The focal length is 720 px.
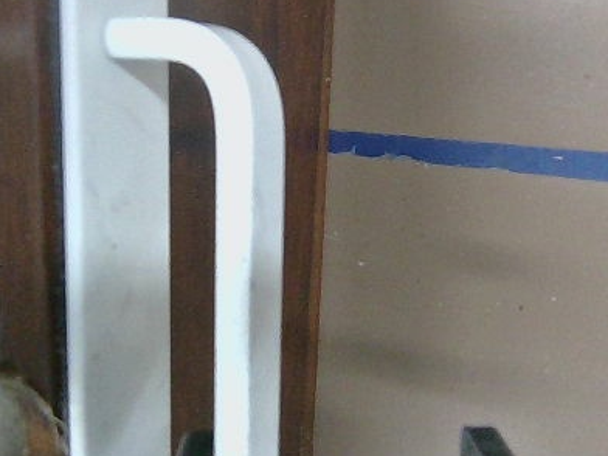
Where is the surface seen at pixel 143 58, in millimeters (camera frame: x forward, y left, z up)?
(148, 33, 35)

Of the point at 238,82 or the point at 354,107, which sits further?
the point at 354,107

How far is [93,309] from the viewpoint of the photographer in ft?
0.504

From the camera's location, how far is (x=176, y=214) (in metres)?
0.175

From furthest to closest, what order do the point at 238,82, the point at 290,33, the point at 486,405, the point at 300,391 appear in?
the point at 300,391, the point at 486,405, the point at 290,33, the point at 238,82

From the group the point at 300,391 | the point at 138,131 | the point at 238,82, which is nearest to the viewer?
the point at 238,82

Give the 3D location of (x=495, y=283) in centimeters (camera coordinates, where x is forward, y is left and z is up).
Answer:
(27.1, -7.1, -2.0)

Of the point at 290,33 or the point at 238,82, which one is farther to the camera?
the point at 290,33

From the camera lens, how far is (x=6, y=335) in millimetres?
140

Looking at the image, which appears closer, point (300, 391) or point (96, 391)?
point (96, 391)

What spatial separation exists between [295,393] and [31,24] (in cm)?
19.8

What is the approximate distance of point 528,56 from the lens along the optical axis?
253 millimetres

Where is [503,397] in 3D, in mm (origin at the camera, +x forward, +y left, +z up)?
(276, -75, -64)

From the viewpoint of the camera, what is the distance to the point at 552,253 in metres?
0.259

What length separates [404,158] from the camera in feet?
0.922

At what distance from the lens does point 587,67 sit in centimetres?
24.4

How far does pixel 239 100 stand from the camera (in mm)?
136

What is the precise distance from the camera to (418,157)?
10.94 inches

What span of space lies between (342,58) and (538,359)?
13.7 centimetres

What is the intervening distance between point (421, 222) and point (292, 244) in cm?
5.1

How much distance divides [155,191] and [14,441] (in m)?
0.061

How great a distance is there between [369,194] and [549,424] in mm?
109

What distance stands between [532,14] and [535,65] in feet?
0.058
